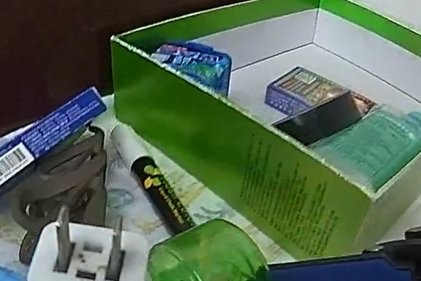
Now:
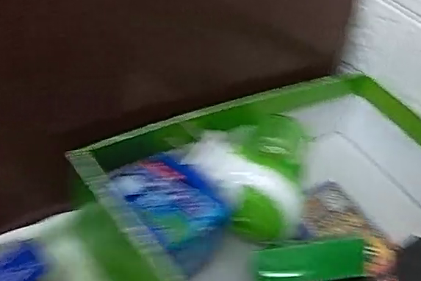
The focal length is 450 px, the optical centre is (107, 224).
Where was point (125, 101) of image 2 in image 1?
[140, 4]
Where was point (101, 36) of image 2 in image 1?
out of view
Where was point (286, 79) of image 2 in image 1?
out of view
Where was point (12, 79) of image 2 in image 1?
out of view
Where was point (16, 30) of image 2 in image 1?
out of view
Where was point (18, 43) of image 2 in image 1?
out of view
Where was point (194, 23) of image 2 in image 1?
out of view
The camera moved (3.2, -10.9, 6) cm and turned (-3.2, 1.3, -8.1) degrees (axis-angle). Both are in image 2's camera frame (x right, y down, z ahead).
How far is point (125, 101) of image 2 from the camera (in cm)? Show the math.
In image 1: (140, 4)
Lens distortion: too large to triangulate
Depth by eye ≈ 23.5 cm
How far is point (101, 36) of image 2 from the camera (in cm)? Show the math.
In image 1: out of view, so can't triangulate
Depth by eye ≈ 19.8 cm
